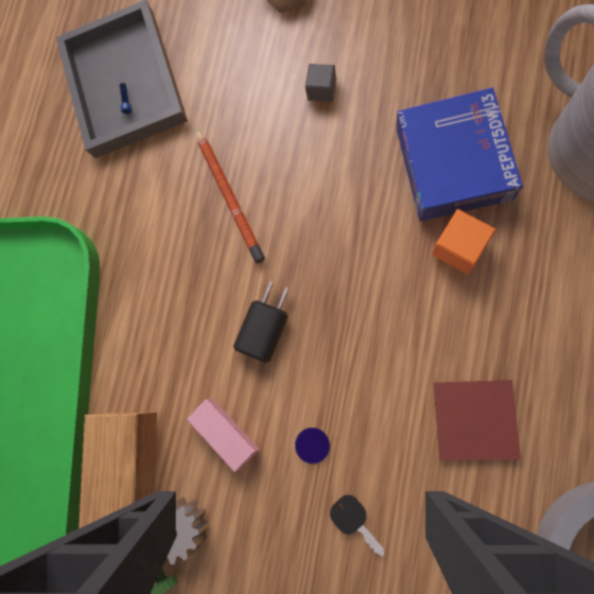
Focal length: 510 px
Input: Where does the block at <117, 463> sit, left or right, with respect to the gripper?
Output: left
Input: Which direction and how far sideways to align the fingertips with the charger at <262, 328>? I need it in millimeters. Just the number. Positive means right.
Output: -27
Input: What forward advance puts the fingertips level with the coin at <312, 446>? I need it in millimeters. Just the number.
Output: 242
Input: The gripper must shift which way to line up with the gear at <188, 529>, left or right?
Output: left
